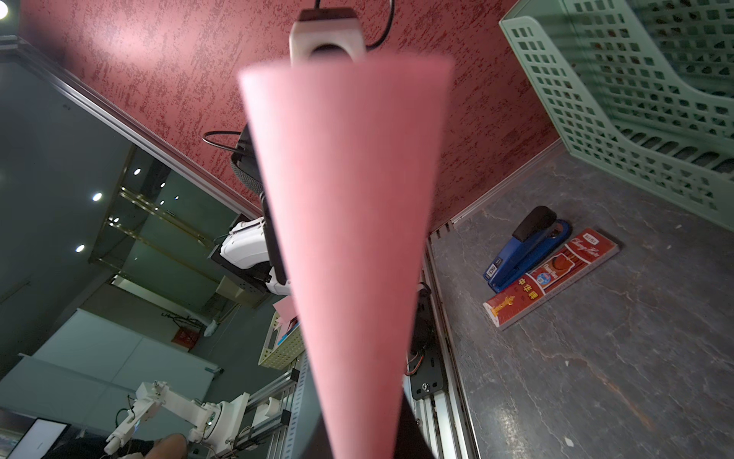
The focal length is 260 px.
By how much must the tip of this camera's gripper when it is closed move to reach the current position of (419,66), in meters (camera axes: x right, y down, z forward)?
(0.006, -0.069, -0.063)

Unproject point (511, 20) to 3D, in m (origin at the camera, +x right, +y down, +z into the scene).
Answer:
(0.211, -0.270, 0.363)

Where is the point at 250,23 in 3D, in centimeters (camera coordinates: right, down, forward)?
(-21.9, -36.7, 50.3)

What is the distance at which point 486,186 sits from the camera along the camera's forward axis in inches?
26.80

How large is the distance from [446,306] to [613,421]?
273 mm

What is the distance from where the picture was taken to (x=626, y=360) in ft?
0.967

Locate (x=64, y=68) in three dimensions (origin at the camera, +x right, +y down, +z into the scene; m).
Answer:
(-0.655, -0.320, 0.562)

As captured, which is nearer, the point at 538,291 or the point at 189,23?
the point at 538,291

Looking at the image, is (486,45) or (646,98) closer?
(646,98)

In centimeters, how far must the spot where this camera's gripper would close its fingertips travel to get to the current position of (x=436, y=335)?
46.0

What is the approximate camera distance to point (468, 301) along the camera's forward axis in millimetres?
496

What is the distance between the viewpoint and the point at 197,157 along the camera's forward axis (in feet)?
2.192

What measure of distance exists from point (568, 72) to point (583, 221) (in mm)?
215

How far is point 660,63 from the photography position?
31.8 cm

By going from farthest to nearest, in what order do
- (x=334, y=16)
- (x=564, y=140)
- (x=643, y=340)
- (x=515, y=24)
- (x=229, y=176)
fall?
(x=229, y=176) > (x=564, y=140) > (x=515, y=24) > (x=643, y=340) > (x=334, y=16)

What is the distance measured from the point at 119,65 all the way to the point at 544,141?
3.184ft

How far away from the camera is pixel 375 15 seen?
1.601 feet

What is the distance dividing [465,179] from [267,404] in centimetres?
87.6

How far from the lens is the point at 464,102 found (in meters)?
0.567

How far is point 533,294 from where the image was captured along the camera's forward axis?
15.57 inches

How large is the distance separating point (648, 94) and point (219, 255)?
0.680 meters

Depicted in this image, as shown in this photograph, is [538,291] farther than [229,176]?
No

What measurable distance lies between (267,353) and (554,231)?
0.896 m

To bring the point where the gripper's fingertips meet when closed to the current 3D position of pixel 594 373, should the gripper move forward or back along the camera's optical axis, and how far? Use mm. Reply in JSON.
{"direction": "forward", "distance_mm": 214}

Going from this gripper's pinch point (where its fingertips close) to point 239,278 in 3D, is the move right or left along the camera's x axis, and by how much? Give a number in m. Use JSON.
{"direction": "left", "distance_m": 0.206}

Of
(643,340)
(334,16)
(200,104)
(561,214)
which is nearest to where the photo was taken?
(334,16)

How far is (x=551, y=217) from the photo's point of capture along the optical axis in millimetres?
407
